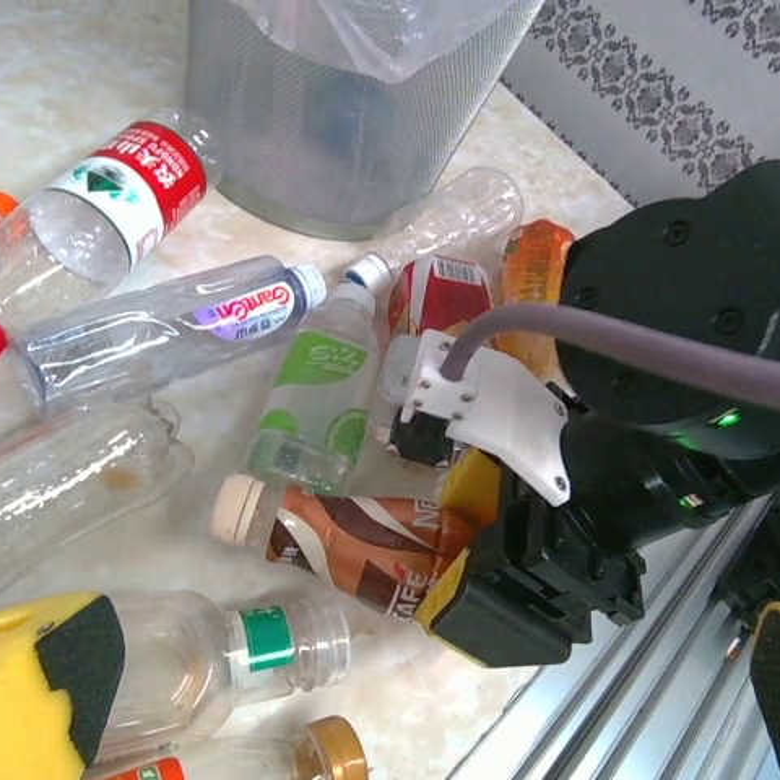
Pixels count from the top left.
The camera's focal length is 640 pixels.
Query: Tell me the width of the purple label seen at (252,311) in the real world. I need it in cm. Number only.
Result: 2.4
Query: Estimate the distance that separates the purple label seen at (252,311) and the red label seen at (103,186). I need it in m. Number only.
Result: 0.110
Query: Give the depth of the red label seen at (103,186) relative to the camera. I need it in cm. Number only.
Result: 36.2
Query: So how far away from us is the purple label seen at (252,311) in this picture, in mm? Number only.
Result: 371
